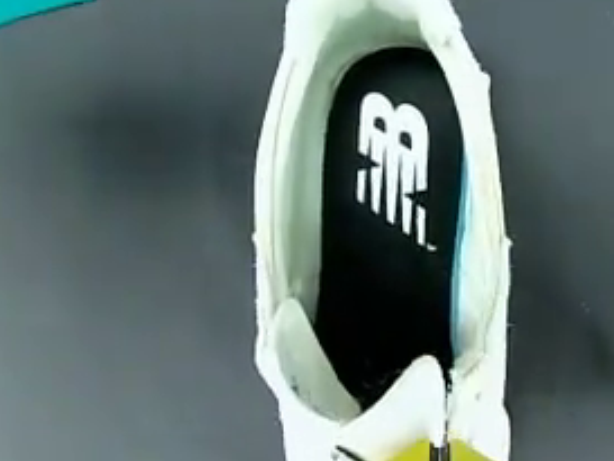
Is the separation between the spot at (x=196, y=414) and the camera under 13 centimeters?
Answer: nope
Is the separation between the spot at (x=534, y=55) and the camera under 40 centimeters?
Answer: yep
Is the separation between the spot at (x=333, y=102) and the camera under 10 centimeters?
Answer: nope
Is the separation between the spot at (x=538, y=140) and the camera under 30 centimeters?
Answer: yep
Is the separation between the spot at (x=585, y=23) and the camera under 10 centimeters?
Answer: nope
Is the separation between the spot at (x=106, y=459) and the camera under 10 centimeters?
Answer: nope
